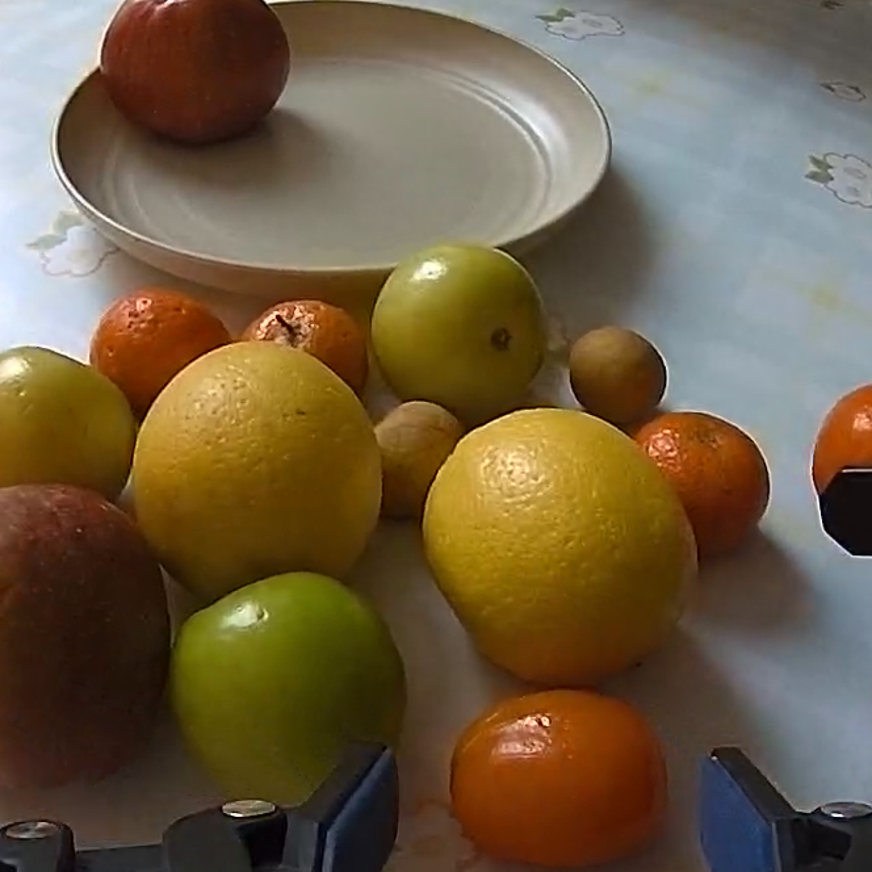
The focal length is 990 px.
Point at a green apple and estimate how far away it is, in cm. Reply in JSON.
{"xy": [286, 684], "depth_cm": 16.8}
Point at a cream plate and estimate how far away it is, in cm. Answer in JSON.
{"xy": [457, 172], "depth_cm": 33.7}
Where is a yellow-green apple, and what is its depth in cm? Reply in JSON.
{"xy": [41, 422], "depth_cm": 19.4}
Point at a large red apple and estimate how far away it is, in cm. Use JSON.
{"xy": [11, 638], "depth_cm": 14.9}
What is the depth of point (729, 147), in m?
0.39
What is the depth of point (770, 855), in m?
0.11
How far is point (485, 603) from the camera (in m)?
0.20
